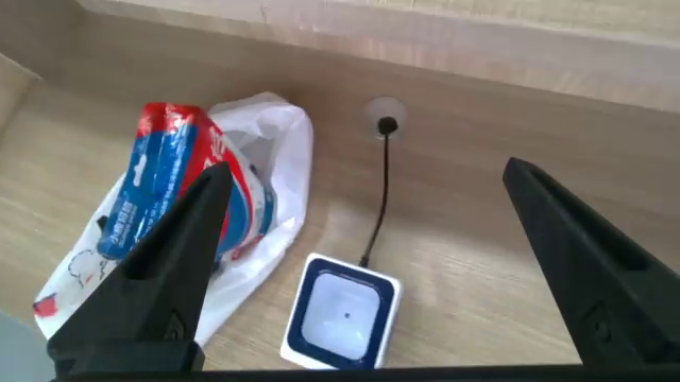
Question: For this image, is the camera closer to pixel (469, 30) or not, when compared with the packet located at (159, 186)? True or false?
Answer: True

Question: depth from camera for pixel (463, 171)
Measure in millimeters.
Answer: 405 millimeters

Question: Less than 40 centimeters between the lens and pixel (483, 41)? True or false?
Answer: True

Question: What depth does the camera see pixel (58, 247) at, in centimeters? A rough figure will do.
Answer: 47 centimeters

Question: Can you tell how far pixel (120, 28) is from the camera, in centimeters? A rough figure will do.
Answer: 58 centimeters

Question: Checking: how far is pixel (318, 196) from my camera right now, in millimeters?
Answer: 427 millimeters

